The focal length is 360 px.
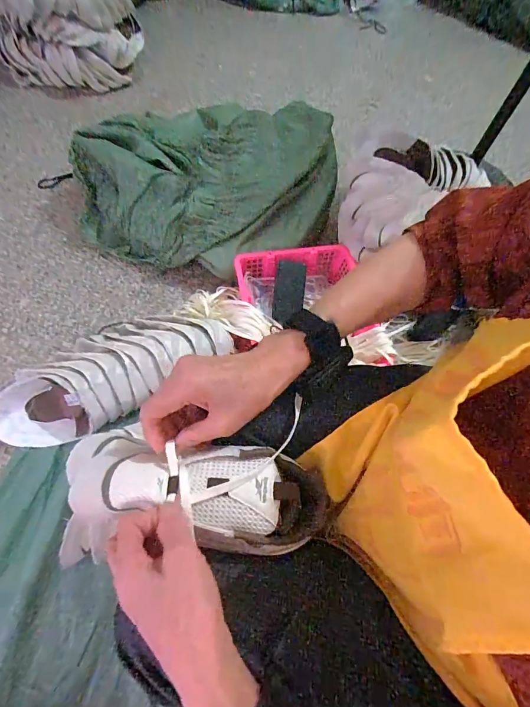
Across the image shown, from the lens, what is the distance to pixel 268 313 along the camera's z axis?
970 millimetres

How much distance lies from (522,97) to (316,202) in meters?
0.599

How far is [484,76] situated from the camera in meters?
1.162

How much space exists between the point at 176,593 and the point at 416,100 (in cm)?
148.1

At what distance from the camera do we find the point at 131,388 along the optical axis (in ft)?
2.399

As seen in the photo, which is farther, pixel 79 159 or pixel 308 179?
pixel 79 159

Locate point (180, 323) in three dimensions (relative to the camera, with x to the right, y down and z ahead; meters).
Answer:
(-0.185, -0.066, 0.790)

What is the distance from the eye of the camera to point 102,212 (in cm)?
101.2

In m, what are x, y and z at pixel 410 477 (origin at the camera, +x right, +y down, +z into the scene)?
(0.113, 0.096, 0.278)

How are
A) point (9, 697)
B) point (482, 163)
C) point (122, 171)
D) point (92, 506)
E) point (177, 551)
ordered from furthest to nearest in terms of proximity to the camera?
point (482, 163) > point (122, 171) > point (9, 697) > point (92, 506) > point (177, 551)

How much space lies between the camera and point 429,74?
1.151m

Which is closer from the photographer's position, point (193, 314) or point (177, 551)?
point (177, 551)

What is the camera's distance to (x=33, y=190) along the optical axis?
43.72 inches

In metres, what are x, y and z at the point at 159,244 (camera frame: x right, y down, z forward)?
(-0.277, -0.287, 0.940)

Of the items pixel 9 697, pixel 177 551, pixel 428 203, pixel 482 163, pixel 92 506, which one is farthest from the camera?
pixel 482 163

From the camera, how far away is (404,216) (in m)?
0.825

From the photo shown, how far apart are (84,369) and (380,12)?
1430mm

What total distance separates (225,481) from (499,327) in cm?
26.1

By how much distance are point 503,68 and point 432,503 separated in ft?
5.041

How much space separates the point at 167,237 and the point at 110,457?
0.709m

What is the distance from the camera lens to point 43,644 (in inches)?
23.95

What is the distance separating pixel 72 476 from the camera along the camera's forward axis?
1.110 ft

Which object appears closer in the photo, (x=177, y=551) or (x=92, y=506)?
(x=177, y=551)
